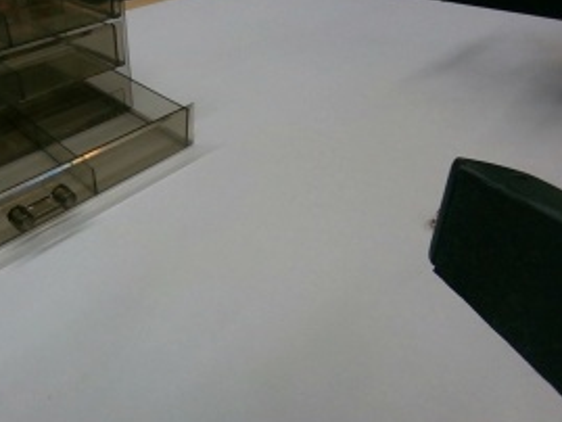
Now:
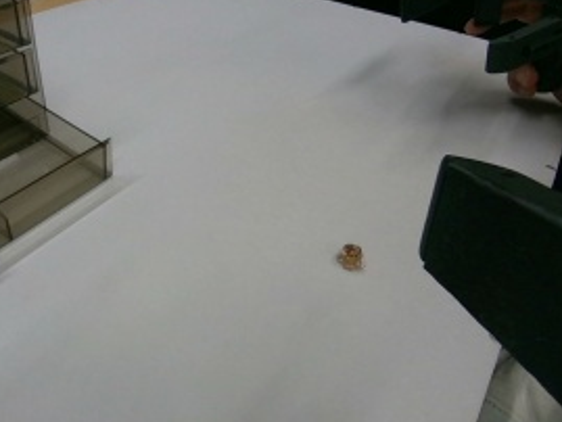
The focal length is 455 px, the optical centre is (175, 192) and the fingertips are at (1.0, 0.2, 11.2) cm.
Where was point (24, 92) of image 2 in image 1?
[111, 65]
